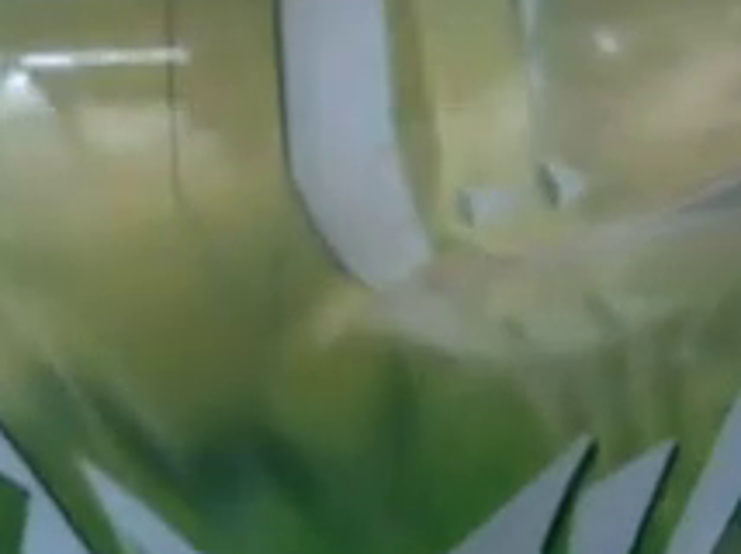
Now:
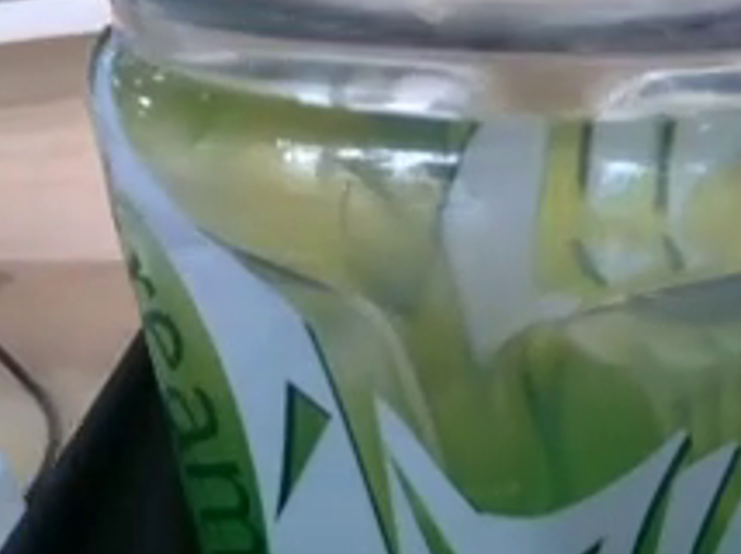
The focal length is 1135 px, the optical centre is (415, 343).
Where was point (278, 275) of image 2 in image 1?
moved
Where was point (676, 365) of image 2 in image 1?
moved
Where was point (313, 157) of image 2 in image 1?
moved
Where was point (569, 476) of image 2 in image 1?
moved
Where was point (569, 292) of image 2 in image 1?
moved
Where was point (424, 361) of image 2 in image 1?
moved
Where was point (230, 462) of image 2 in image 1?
on the gripper
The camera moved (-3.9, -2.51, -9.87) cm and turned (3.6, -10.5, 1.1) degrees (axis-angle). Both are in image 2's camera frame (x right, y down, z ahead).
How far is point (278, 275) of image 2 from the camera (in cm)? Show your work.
In image 1: it moved, so can't triangulate
Depth by eye ≈ 7.7 cm
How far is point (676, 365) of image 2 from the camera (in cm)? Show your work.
In image 1: it moved, so can't triangulate
Depth by eye ≈ 7.7 cm
